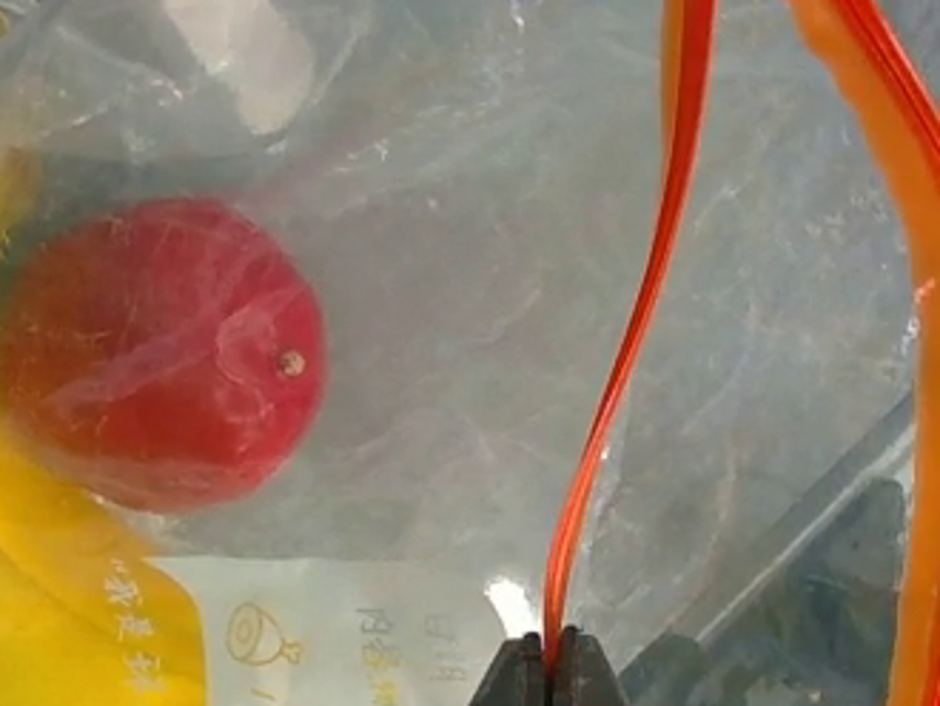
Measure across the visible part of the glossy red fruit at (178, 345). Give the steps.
True span ≈ 7.4 cm
Endpoints: (37, 451), (288, 263)
Span in the image = √((288 - 37)² + (451 - 263)²) = 314 px
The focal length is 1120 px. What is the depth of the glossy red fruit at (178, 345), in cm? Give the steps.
Distance from the camera = focal length × true span / span in the image = 1120 × 7.4 / 314 = 26.4 cm
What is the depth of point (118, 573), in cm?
22.4
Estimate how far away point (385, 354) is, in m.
0.382
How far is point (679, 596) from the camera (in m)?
0.529
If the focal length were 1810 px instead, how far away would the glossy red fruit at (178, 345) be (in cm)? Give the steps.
Distance from the camera = focal length × true span / span in the image = 1810 × 7.4 / 314 = 42.7 cm
